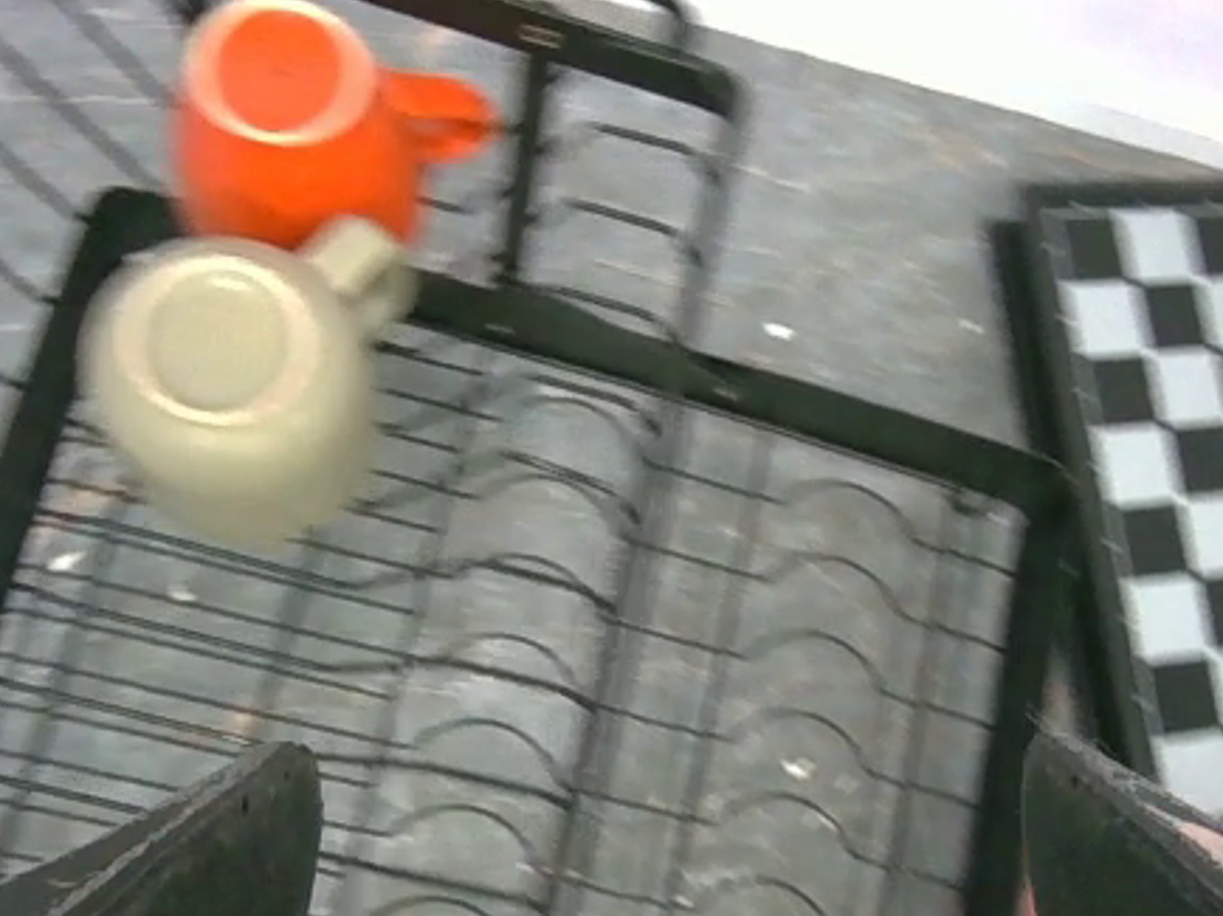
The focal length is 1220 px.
(1) If the picture stays fixed, which way must the frame move to put the beige cup @ (235,325) in the centre, right or left? Return JSON.
Solution: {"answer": "left"}
(2) Suppose I mirror this picture across its horizontal axis. Would the beige cup @ (235,325) then appear on the right or left? Return JSON.
Solution: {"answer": "left"}
